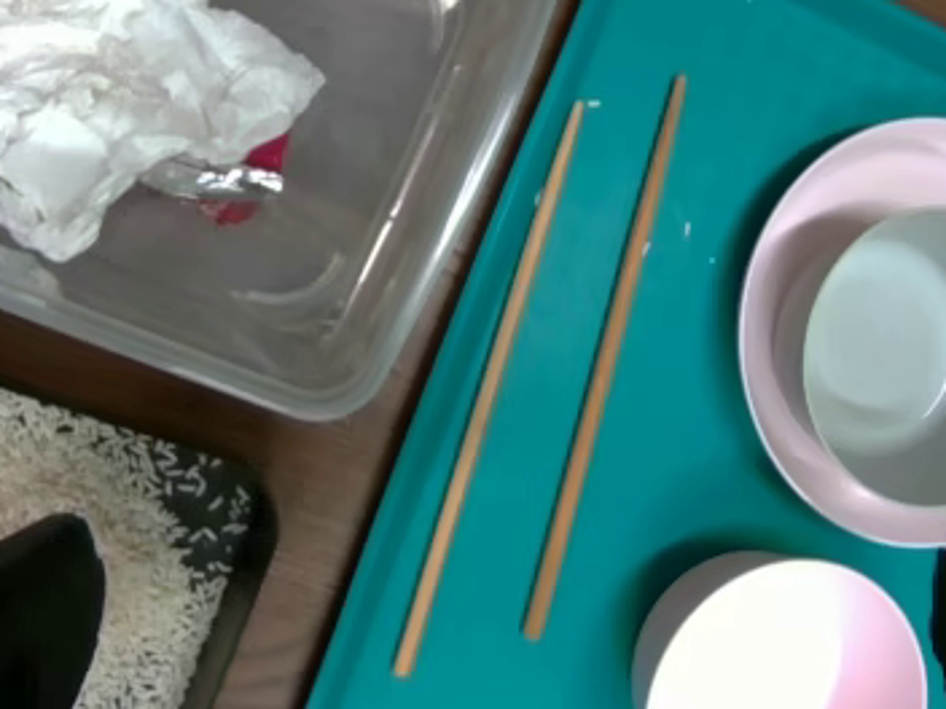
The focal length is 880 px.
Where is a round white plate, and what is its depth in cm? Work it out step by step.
Pixel: (928, 162)
Opposite edges: (924, 119), (924, 546)
Span in the image = 546 - 119 = 427 px
True span ≈ 18.7 cm
Distance from the camera = focal length · true span / span in the image = 880 · 18.7 / 427 = 38.5 cm
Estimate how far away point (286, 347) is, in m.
0.334
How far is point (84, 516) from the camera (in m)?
0.313
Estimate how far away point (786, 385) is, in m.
0.363
